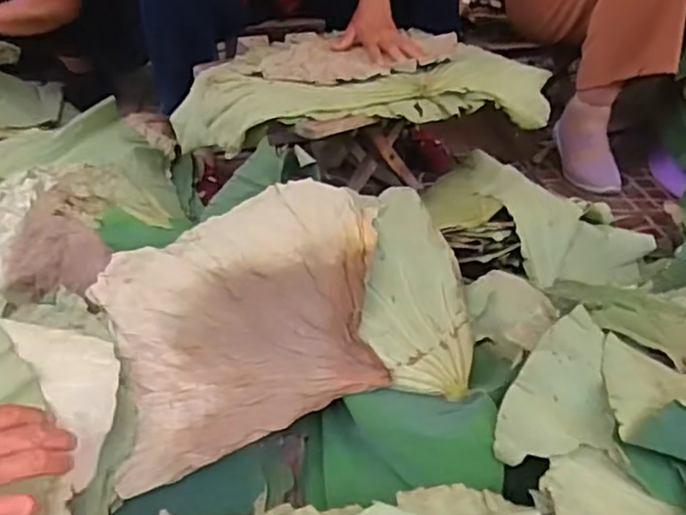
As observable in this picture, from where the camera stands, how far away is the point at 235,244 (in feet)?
2.606

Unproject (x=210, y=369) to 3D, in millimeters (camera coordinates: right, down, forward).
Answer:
(-134, 112, 675)

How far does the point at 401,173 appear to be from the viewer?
1.302 metres

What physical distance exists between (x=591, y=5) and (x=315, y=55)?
60.4 cm

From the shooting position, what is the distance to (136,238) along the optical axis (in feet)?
3.204

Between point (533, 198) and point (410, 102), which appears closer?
point (533, 198)

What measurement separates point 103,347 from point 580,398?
17.30 inches

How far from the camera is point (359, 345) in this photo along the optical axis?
71.7 centimetres

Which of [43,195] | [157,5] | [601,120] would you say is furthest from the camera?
[601,120]

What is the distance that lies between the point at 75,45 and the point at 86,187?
99.6 cm

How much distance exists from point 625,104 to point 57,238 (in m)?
1.301

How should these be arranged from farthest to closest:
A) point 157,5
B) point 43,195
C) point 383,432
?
point 157,5 → point 43,195 → point 383,432

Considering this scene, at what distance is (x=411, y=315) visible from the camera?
76.4 centimetres

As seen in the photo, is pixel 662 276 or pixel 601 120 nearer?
pixel 662 276

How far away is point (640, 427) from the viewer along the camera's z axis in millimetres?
542

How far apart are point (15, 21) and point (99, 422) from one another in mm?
1286

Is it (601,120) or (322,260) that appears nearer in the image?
(322,260)

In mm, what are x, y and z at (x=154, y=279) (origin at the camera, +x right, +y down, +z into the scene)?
(-205, 24, 729)

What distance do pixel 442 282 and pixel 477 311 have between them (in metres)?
0.055

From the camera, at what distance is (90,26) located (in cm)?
190.9

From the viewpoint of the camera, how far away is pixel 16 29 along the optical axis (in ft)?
5.058

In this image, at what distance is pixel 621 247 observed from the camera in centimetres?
103.5

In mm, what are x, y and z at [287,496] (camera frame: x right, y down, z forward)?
(-54, 235, 657)
